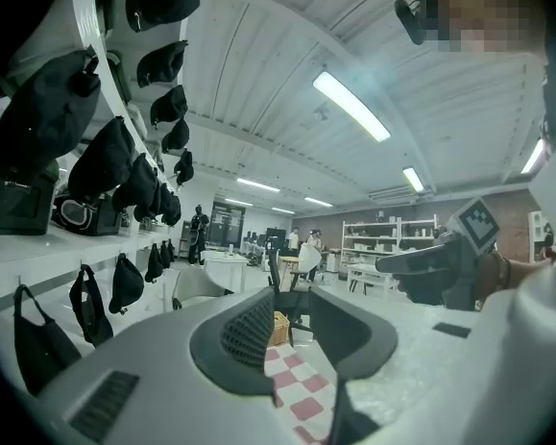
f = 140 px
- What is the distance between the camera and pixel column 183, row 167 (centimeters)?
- 111.8 cm.
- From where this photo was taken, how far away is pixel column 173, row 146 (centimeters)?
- 73.1 cm.
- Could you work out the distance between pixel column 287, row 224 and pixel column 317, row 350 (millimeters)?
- 4528 mm.
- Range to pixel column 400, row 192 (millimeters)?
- 3123 mm.
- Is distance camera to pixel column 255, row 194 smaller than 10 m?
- Yes.
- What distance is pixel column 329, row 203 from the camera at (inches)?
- 184.7 in.
